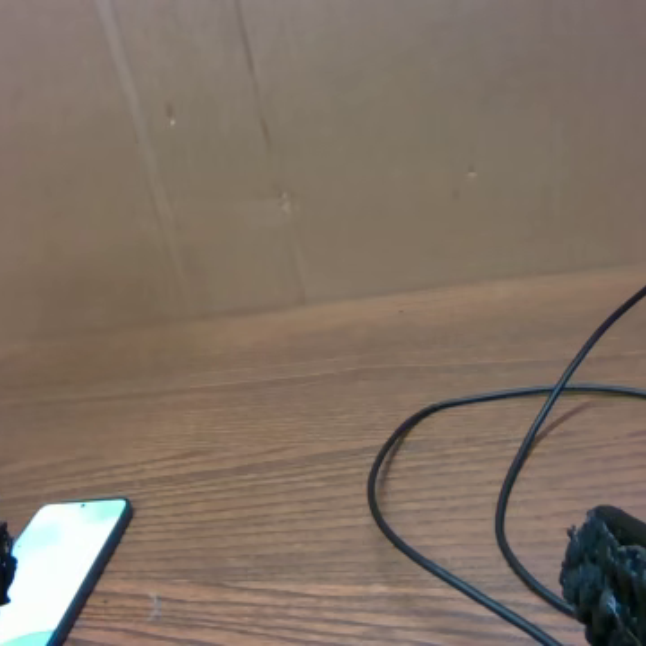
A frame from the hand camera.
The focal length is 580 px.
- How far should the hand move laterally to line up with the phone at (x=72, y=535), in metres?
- Approximately 0.151 m to the left.
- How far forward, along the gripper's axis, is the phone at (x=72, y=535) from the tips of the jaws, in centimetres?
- About 21.6 cm.
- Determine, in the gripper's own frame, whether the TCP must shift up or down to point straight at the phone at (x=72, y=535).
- The gripper should go down.
